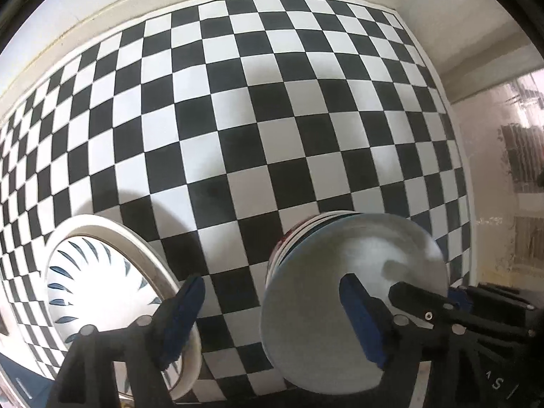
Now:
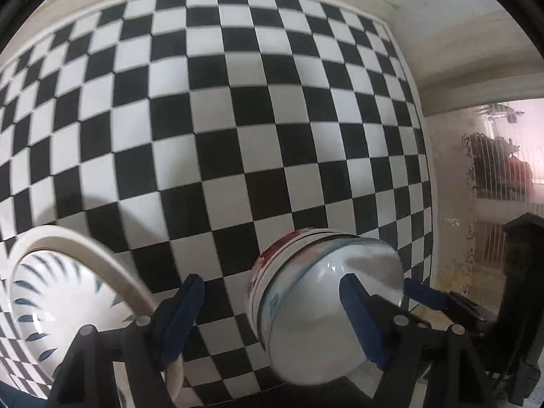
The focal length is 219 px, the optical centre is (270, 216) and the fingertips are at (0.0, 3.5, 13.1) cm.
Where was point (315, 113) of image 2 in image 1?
[334, 104]
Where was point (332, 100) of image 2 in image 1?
[349, 90]
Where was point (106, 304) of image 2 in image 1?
[135, 286]
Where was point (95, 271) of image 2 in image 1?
[126, 255]
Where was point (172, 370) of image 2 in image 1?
[188, 362]
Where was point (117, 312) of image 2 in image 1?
[142, 296]
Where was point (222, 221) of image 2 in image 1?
[247, 211]
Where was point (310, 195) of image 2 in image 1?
[334, 183]
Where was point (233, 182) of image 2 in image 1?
[257, 173]
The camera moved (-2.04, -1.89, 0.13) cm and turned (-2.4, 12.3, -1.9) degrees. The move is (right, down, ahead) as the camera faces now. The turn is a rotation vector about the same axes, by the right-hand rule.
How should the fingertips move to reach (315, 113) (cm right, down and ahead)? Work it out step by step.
In image 1: (334, 104)
Lens distortion: too large to triangulate
Depth by eye ≈ 20.9 cm
Right of the camera ≈ 4.7 cm
Down from the camera ≈ -10.8 cm
Offset = (right, down, depth) − fingertips = (4.7, -10.8, 20.9) − (0.0, 3.5, 13.1) = (4.7, -14.3, 7.8) cm
Is that point where the fingertips would close? no
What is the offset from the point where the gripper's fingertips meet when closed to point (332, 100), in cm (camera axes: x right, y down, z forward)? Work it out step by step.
In image 1: (349, 90)
Lens distortion: too large to triangulate
Depth by eye ≈ 21.5 cm
Right of the camera ≈ 7.0 cm
Down from the camera ≈ -13.1 cm
Offset = (right, down, depth) − fingertips = (7.0, -13.1, 21.5) − (0.0, 3.5, 13.1) = (7.0, -16.6, 8.4) cm
Is that point where the fingertips would close? no
